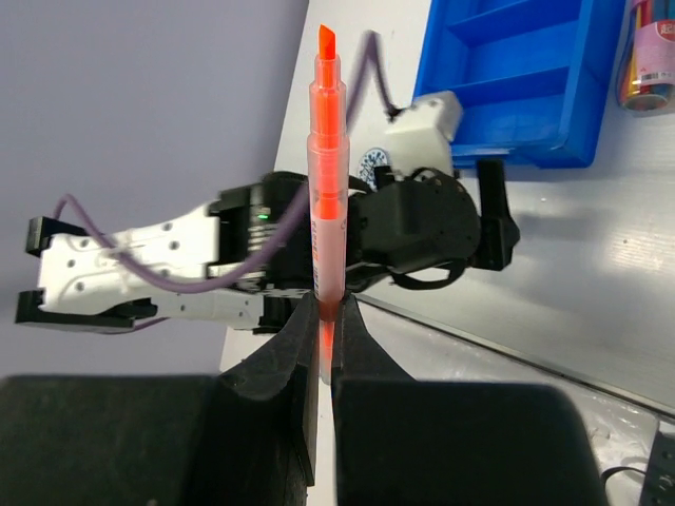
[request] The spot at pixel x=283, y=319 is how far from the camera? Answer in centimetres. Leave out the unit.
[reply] 64.1
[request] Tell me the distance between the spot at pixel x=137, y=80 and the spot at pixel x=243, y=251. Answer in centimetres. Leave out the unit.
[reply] 66.6
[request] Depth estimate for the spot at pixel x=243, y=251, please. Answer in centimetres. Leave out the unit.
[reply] 27.7
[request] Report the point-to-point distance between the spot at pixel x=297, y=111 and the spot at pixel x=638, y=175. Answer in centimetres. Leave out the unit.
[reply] 65.7
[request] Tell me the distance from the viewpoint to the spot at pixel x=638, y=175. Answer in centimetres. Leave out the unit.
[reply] 39.4
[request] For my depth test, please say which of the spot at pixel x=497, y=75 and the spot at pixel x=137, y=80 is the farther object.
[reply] spot at pixel x=137, y=80
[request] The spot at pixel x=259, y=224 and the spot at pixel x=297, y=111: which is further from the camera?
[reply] spot at pixel x=297, y=111
